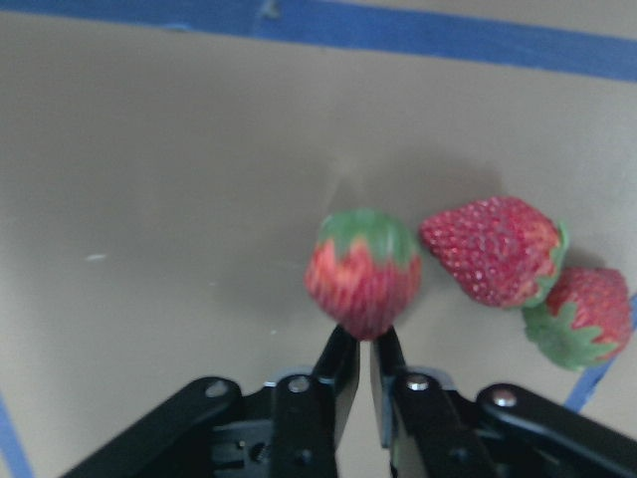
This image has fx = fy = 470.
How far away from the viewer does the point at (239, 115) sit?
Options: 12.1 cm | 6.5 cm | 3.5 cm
12.1 cm

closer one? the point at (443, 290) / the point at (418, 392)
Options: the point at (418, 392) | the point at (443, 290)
the point at (418, 392)

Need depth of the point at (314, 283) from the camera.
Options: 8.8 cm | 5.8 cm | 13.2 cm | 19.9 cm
13.2 cm

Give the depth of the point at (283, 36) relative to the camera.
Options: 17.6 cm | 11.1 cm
11.1 cm

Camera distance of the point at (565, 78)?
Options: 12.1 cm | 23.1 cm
12.1 cm

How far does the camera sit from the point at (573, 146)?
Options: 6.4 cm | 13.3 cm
13.3 cm

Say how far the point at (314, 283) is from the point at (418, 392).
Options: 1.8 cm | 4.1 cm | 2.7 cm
4.1 cm

